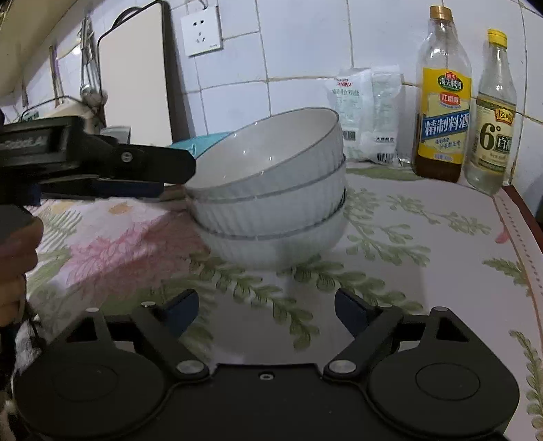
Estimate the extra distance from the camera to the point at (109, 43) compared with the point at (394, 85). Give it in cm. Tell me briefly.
13.1 cm farther.

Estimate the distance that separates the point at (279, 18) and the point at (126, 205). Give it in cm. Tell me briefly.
The distance is about 39.5 cm.

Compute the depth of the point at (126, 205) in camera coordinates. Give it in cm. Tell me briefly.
The camera is 35.5 cm from the point at (126, 205).

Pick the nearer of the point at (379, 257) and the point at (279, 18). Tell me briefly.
The point at (379, 257) is the nearer one.

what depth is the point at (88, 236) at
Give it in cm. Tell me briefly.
29.6 cm from the camera.

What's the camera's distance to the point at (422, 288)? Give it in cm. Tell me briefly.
Looks like 17.6 cm.

